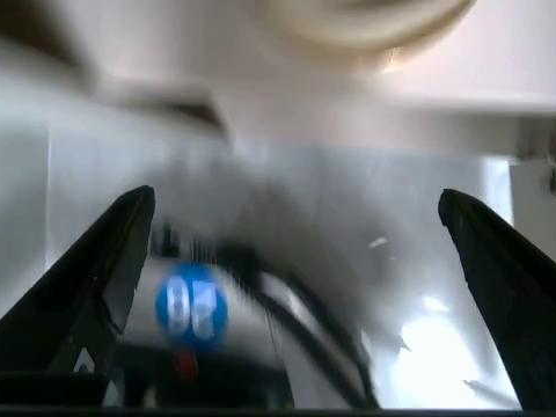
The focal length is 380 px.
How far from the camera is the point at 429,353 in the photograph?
0.667 m

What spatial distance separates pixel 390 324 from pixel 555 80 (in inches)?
21.07

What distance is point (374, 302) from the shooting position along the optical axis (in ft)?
2.183

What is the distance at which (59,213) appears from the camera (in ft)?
2.458

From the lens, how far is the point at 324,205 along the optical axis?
2.133 ft

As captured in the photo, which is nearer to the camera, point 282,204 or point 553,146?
point 553,146

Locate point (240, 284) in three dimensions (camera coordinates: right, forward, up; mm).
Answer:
(-46, 457, -92)

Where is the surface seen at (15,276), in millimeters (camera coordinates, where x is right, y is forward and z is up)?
(-505, 712, -130)

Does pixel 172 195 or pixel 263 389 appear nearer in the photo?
pixel 263 389

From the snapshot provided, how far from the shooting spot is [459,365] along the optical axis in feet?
2.177

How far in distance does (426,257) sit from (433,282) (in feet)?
0.147

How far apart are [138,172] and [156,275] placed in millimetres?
290

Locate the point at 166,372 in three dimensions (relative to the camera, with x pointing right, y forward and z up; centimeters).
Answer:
(-14.7, 49.3, -21.6)

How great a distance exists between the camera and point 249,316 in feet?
1.499

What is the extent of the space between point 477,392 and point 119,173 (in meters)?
0.762

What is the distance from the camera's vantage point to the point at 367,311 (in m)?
0.671

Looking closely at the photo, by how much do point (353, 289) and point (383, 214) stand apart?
0.468 feet

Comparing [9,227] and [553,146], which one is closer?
[553,146]

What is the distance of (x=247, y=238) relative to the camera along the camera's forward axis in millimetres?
688

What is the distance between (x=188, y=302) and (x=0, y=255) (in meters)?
0.444

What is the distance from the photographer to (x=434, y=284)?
2.105ft
